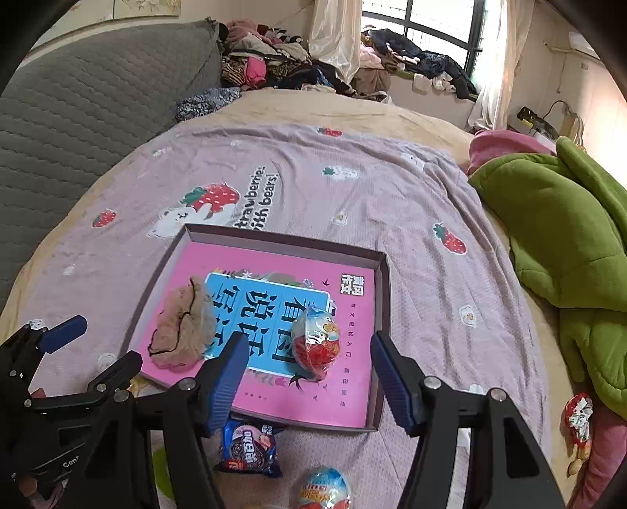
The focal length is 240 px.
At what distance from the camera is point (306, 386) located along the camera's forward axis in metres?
0.237

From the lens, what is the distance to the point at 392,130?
75.2 centimetres

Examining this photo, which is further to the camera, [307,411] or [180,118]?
[180,118]

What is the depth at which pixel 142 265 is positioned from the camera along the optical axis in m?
0.313

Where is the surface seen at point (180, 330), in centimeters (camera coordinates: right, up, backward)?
(-13.2, -5.7, -21.3)

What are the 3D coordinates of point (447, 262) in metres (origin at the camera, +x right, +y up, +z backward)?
(0.219, 0.019, -0.344)

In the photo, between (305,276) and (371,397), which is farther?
(305,276)

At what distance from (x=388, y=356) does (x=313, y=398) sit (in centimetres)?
16.8

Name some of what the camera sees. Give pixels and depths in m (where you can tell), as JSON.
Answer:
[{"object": "foil-wrapped chocolate egg", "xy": [318, 341], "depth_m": 0.219}, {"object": "Oreo packet", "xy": [251, 450], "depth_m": 0.177}, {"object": "green quilt", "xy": [560, 243]}]

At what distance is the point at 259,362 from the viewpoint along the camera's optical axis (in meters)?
0.248

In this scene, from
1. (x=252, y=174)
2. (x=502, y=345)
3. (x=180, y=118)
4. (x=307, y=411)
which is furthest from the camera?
(x=180, y=118)

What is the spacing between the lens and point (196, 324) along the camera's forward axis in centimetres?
22.9

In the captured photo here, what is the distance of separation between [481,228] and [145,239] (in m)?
0.630

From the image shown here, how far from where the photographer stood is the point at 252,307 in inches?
11.28

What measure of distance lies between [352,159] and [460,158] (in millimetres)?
503

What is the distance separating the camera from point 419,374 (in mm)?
80

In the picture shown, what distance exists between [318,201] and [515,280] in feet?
1.303

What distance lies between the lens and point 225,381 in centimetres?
8.3
